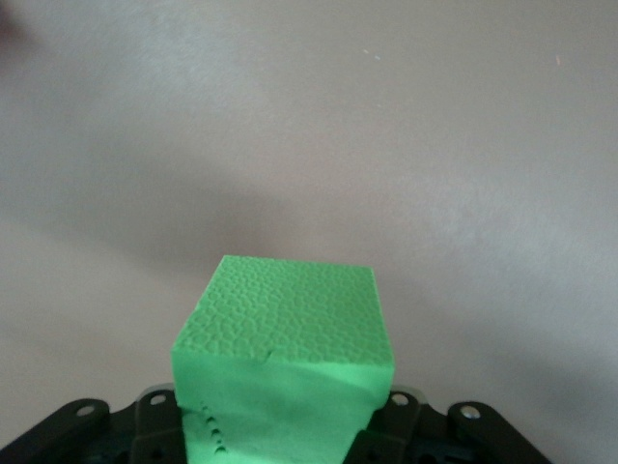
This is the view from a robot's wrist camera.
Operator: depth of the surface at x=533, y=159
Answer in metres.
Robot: 0.232 meters
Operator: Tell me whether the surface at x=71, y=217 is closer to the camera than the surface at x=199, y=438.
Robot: no
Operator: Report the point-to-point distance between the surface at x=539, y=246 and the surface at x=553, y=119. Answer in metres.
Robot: 0.081 meters
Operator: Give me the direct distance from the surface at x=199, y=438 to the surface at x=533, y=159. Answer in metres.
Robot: 0.236 meters
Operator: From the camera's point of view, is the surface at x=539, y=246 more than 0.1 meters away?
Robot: yes
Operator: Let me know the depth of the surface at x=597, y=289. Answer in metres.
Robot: 0.251 meters
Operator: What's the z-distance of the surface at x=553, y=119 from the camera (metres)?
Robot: 0.226 meters
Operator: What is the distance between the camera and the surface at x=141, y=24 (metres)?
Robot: 0.217 meters
